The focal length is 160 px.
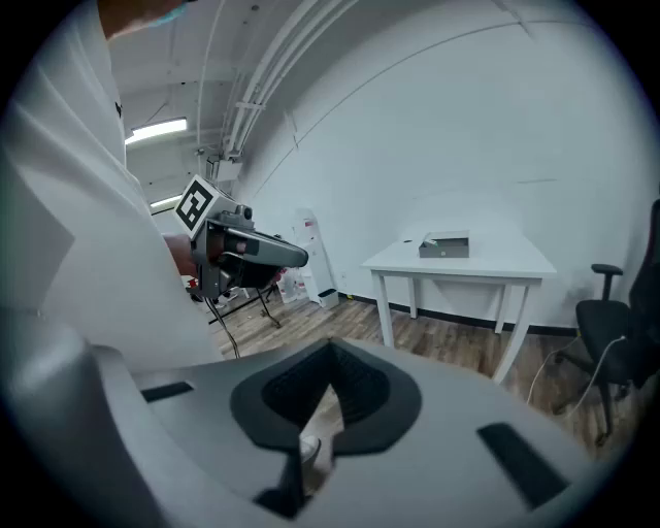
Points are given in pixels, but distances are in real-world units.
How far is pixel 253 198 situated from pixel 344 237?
2956 mm

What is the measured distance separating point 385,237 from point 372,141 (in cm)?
84.1

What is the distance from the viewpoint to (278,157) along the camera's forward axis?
2.099 m

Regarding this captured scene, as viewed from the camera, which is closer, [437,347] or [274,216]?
[437,347]

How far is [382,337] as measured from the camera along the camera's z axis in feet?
4.093

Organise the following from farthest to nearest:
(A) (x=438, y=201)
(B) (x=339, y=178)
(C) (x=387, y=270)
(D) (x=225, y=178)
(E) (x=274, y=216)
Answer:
1. (D) (x=225, y=178)
2. (E) (x=274, y=216)
3. (B) (x=339, y=178)
4. (A) (x=438, y=201)
5. (C) (x=387, y=270)

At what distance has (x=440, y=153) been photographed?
2.550ft

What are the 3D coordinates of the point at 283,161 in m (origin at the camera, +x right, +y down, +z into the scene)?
(-0.717, -1.535, 2.057)

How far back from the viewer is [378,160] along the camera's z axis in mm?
1120

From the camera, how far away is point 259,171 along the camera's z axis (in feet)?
8.971

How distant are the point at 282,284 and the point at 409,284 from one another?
6.001 ft

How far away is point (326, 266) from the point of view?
2.114m

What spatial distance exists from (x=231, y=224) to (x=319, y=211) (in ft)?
6.003

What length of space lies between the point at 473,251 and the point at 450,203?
1.496 feet

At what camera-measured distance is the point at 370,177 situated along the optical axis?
1.240 metres

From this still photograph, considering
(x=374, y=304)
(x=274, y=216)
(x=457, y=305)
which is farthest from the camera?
(x=274, y=216)

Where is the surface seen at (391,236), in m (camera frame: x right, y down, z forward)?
(0.535, -0.231, 1.308)

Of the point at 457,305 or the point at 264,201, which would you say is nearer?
the point at 457,305

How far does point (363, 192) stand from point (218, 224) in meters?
1.412

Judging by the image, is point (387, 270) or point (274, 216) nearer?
point (387, 270)

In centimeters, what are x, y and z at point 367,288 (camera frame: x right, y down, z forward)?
(42.8, 29.4, 175.5)

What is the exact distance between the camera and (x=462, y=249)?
1.853ft

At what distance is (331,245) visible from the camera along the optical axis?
77.47 inches
